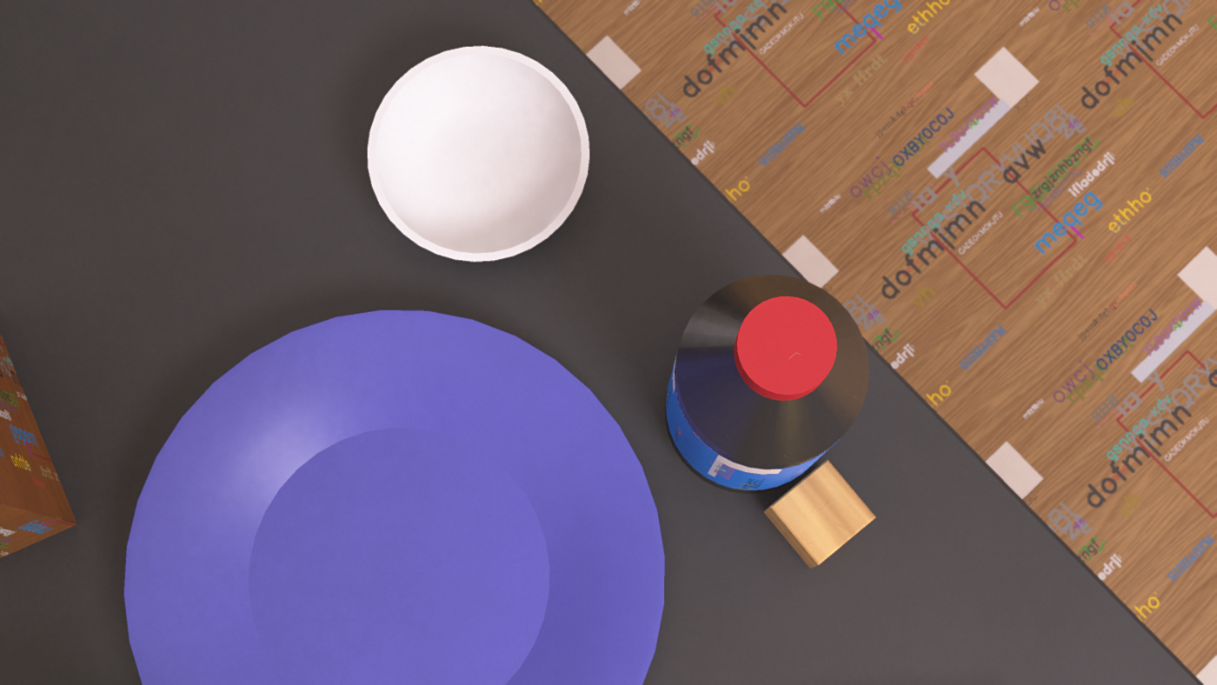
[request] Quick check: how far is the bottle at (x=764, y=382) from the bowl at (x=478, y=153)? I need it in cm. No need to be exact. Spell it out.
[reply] Twenty-one centimetres.
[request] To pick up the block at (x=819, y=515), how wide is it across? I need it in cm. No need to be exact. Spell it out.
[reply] Three centimetres.
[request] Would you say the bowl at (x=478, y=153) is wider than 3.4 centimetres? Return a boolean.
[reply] True
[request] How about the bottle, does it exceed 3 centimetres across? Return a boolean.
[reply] True
